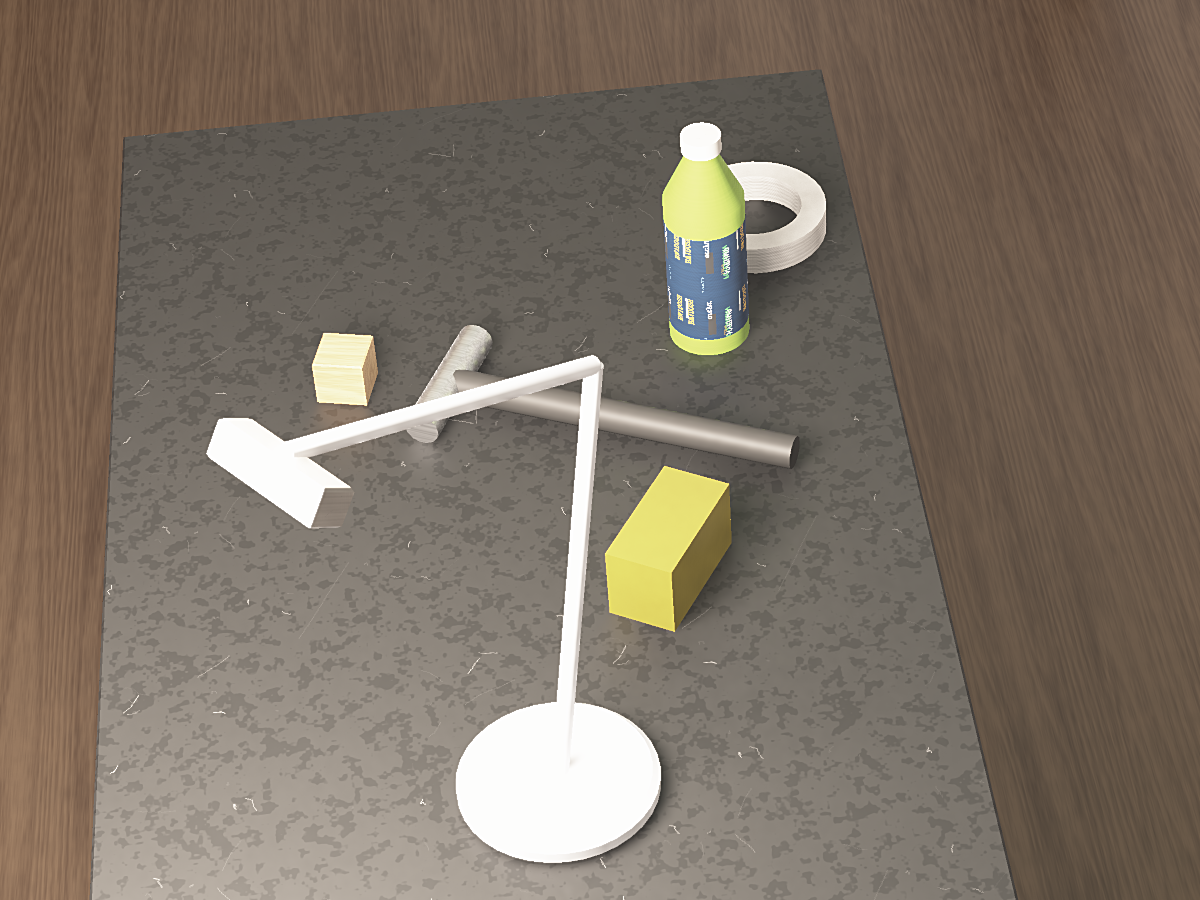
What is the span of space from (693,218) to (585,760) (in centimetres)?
45.8

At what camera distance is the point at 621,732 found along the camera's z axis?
2165 mm

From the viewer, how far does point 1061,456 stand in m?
3.266

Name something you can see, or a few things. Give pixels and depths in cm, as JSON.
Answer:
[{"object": "block", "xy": [668, 548], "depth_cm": 223.9}, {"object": "bottle", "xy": [705, 247], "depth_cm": 241.0}]

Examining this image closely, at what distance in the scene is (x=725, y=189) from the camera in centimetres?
239.3

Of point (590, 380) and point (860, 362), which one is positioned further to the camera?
point (860, 362)

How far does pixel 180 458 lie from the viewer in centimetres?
242.6

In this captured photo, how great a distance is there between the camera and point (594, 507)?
92.87 inches

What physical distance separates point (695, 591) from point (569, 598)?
0.237m

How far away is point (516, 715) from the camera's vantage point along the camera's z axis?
7.160ft

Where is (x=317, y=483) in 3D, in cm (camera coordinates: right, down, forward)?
(-15.4, 1.8, 176.3)

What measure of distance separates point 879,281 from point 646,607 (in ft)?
4.263

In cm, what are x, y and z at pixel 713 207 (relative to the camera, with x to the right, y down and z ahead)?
(8.4, -17.9, 239.2)

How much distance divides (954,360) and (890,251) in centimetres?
19.6

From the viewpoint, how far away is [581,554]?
2.036 m

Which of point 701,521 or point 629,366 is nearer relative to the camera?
point 701,521

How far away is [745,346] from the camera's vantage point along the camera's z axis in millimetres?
2485

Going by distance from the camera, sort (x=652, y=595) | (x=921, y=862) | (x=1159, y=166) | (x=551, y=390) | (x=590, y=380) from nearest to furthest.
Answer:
1. (x=590, y=380)
2. (x=921, y=862)
3. (x=652, y=595)
4. (x=551, y=390)
5. (x=1159, y=166)
